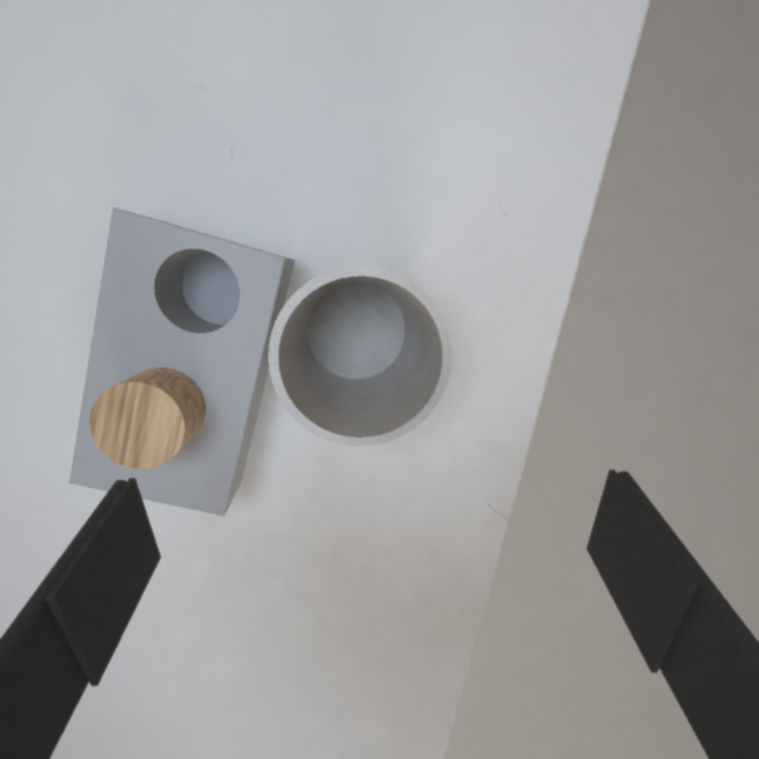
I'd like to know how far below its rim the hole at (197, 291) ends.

about 0.029 metres

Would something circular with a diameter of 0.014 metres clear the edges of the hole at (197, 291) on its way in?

yes

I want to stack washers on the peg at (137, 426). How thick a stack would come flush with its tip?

about 0.024 metres

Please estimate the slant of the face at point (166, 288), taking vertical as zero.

about 0 deg

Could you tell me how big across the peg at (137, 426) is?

about 0.030 metres

